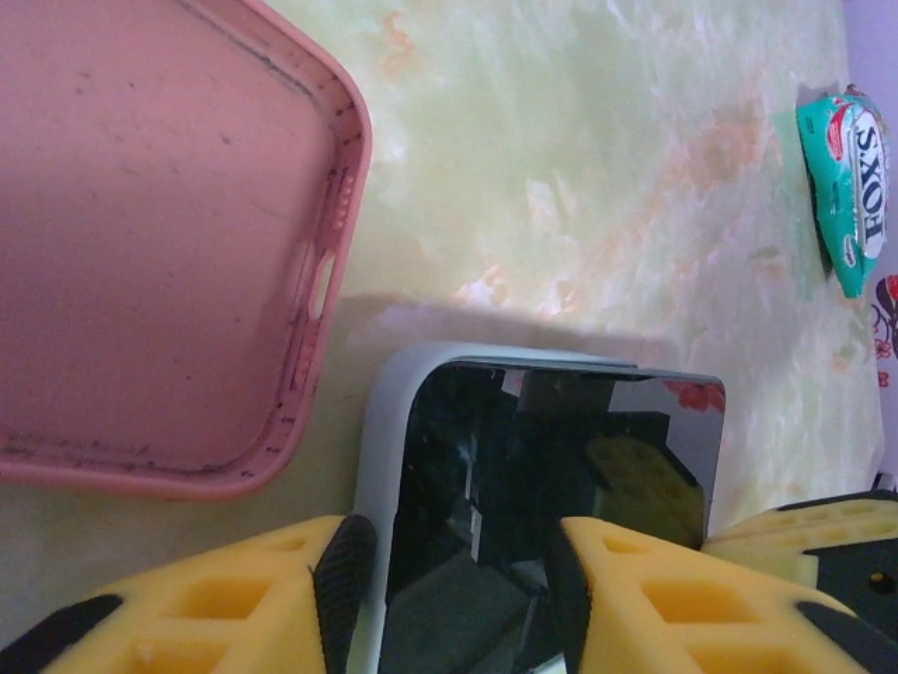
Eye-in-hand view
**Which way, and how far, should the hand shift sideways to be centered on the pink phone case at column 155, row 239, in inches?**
left: 1.7 in

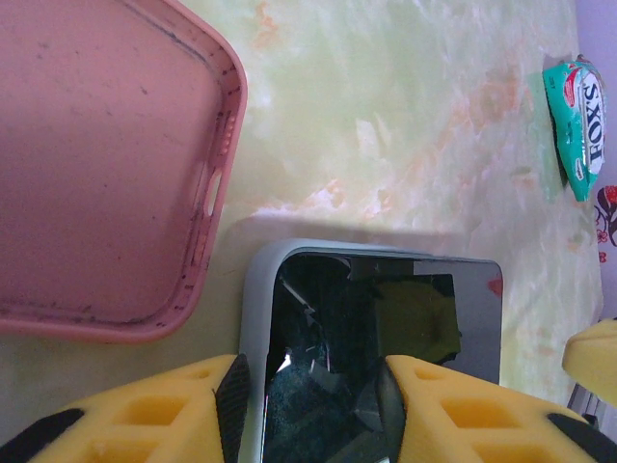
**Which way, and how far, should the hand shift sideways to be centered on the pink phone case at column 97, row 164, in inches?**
left: 1.8 in

